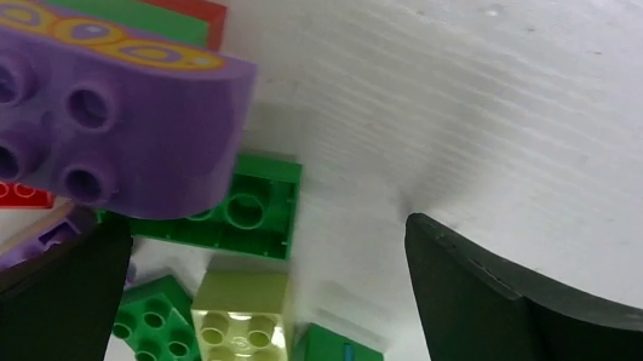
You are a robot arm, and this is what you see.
Operator: Direction check: does moving the purple lego at (80, 107) to the green brick at (182, 28) mean going left or right in the image?
A) right
B) left
Robot: A) right
Operator: Going by the picture alone, is the green brick at (182, 28) up or down from the purple brick at (64, 222)? Choose one.
A) up
B) down
Robot: A) up
Operator: To put the green brick at (182, 28) where the purple brick at (64, 222) is, should it go right or left in the photo?
A) left
B) right
Robot: A) left
